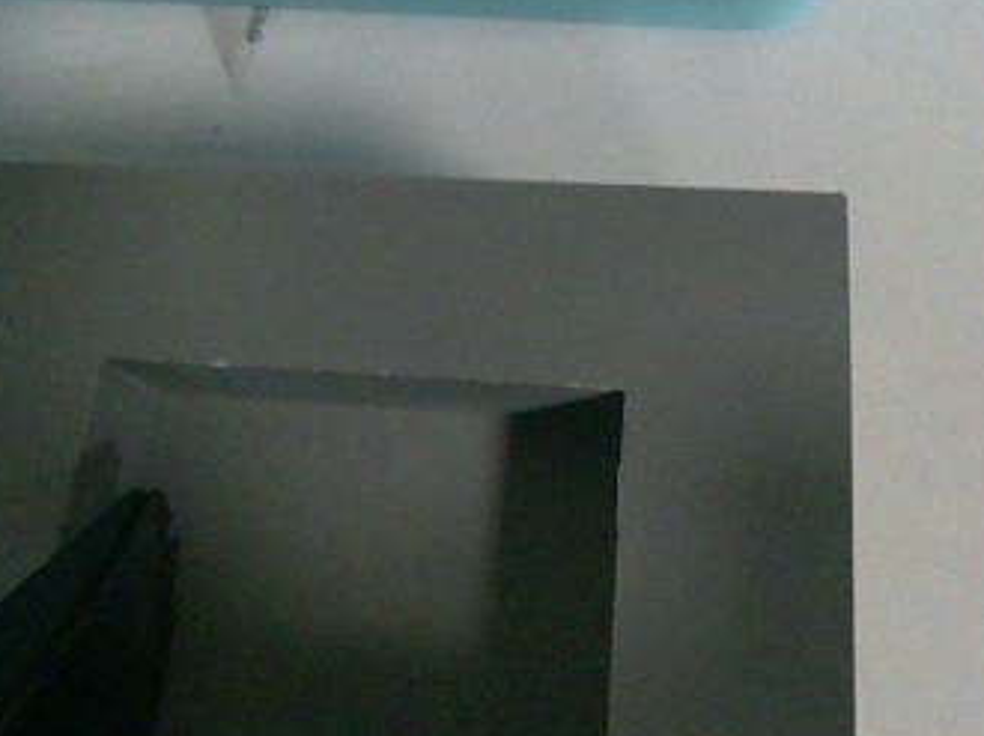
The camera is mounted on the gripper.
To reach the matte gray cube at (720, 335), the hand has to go right.
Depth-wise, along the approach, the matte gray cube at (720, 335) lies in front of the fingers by 1.2 centimeters.
